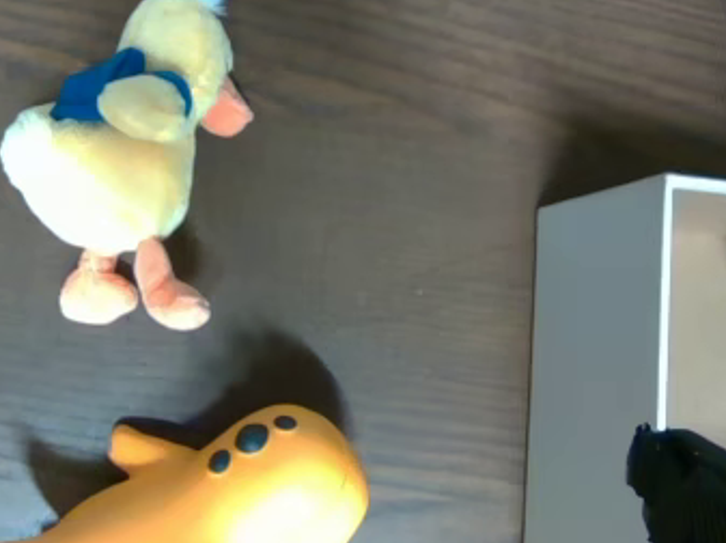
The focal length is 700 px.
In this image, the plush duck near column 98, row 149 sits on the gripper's left.
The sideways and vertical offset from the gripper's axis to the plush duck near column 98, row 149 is 7.9cm left and 2.1cm down.
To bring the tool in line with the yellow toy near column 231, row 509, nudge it left.
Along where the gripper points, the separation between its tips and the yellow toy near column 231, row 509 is 11.6cm.
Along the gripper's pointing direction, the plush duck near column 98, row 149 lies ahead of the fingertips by 18.0cm.
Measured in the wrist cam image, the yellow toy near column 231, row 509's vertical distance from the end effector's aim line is 14.0cm down.
